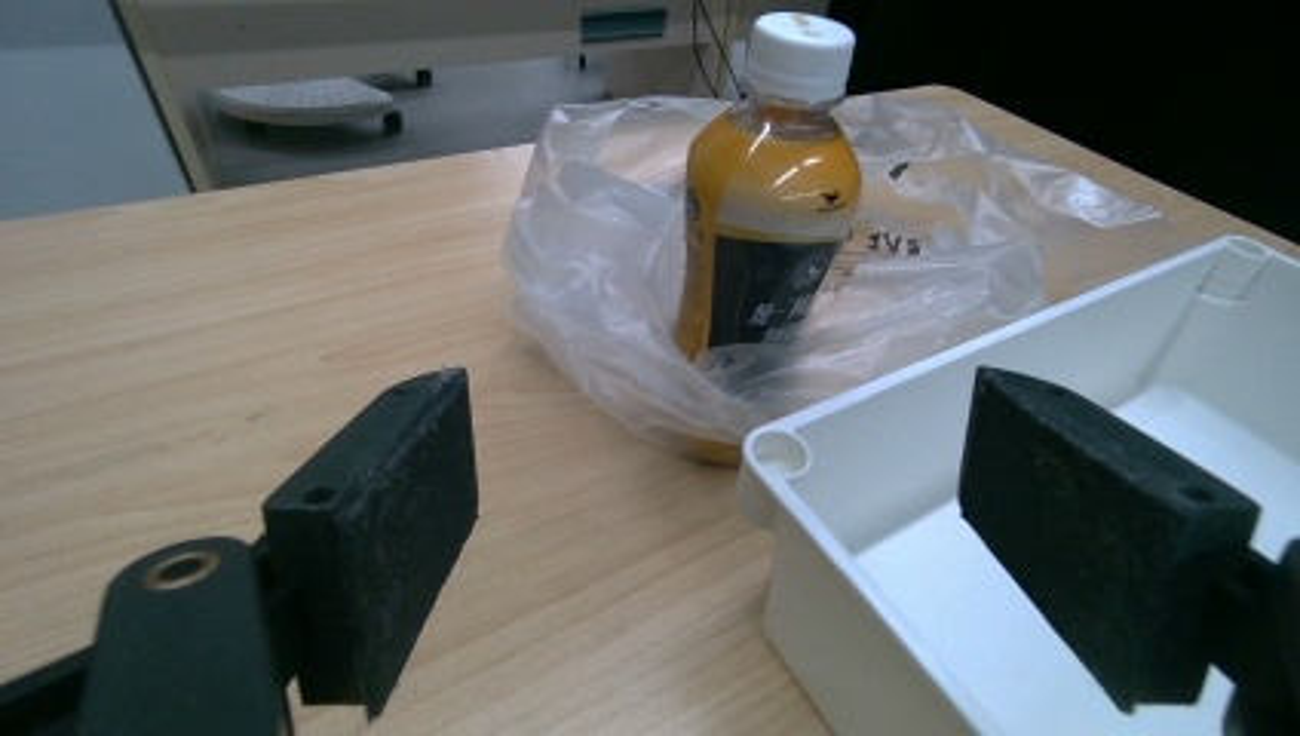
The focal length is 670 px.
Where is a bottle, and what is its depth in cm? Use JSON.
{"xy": [774, 176], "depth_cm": 19.8}
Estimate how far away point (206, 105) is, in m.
1.800
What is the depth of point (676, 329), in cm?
25.9
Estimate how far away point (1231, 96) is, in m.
1.091
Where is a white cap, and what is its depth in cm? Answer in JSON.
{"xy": [801, 44], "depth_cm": 18.3}
